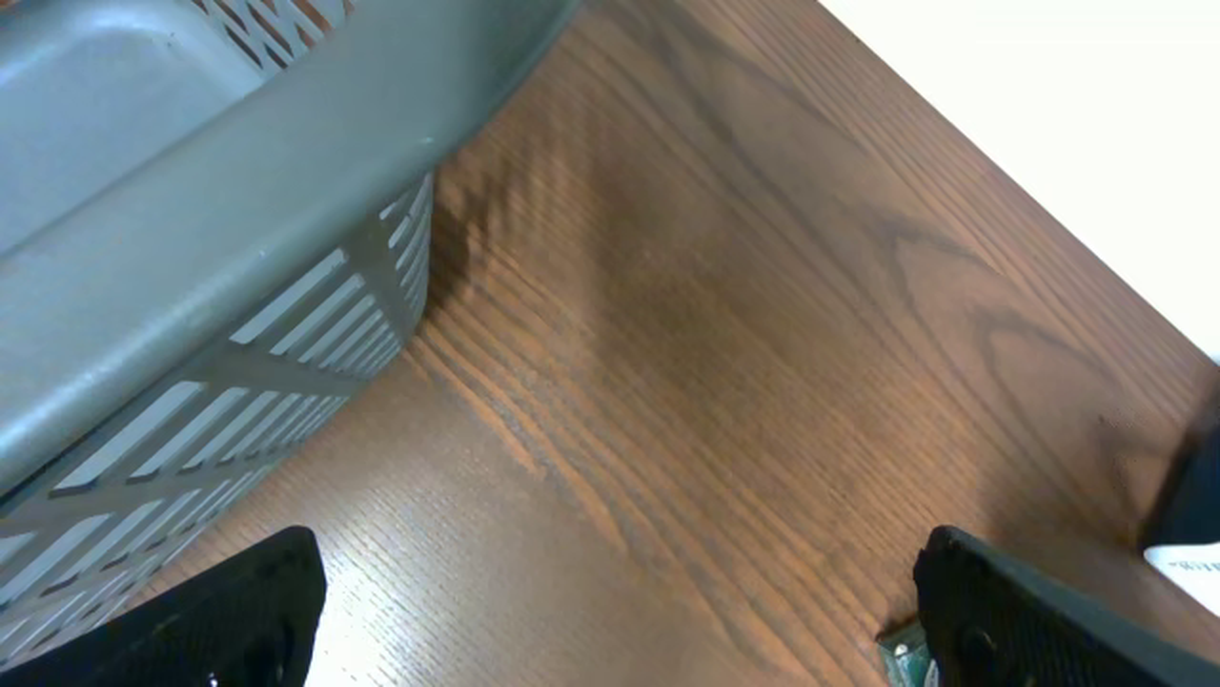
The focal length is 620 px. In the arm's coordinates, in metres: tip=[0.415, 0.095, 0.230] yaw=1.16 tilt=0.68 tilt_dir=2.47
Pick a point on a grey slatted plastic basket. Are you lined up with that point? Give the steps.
Grey slatted plastic basket: pixel (218, 180)
Spot straight below the gripper: (517, 495)
Error right in the image ≈ -0.056 m
Error up in the image ≈ 0.051 m
Image right, in the arm's axes = (cos(yaw), sin(yaw)) = (cos(1.16), sin(1.16)) = (0.399, 0.917)
Image up, in the arm's axes = (-sin(yaw), cos(yaw)) = (-0.917, 0.399)
Move = error right · image right + error up · image up = -0.056 · (0.399, 0.917) + 0.051 · (-0.917, 0.399) = (-0.069, -0.031) m
Goal = tip + move = (0.415, 0.095) + (-0.069, -0.031) = (0.346, 0.064) m
Distance to move = √((-0.069)² + (-0.031)²) = 0.076 m
Lined up (within 0.02 m)? 0.076 ≥ 0.02, so no
